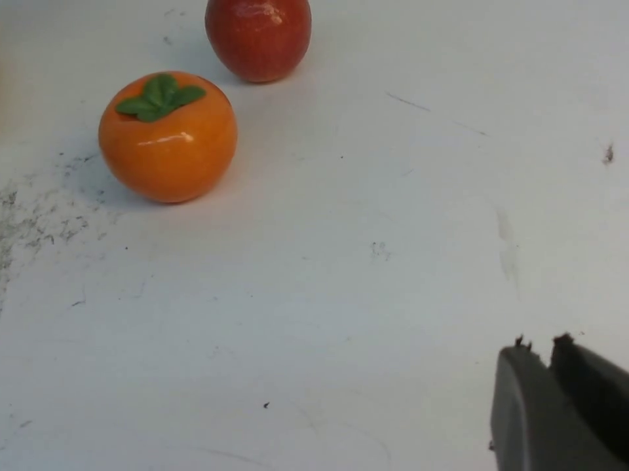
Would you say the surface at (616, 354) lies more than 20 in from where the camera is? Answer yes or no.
No
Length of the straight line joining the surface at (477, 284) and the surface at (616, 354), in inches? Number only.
2.6
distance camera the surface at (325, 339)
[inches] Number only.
10.8
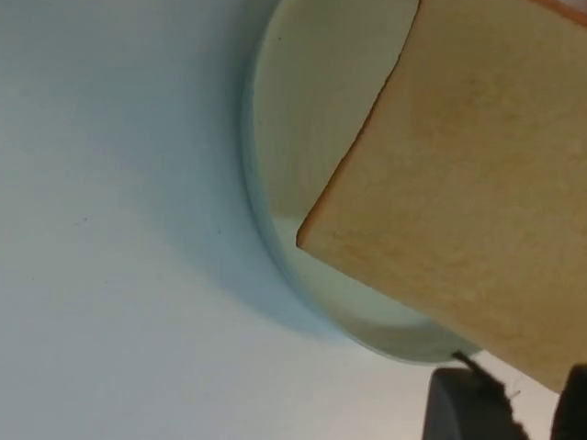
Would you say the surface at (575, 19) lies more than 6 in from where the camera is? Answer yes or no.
Yes
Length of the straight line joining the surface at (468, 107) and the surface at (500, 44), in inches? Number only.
0.9
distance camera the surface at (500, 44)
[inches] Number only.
10.4
